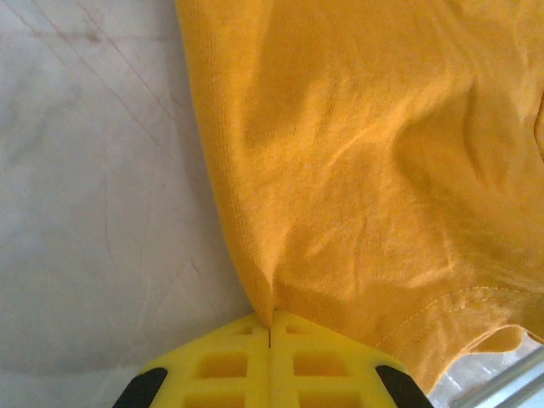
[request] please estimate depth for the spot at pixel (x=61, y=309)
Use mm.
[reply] 72 millimetres
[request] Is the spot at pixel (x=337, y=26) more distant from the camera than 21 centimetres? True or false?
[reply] False
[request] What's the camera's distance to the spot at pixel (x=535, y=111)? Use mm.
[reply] 137 millimetres
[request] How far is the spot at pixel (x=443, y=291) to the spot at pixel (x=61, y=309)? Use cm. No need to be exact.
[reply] 12 centimetres
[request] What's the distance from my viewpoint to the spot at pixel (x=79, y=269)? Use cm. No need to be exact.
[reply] 7 centimetres
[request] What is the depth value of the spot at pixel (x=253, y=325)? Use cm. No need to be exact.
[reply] 8 centimetres
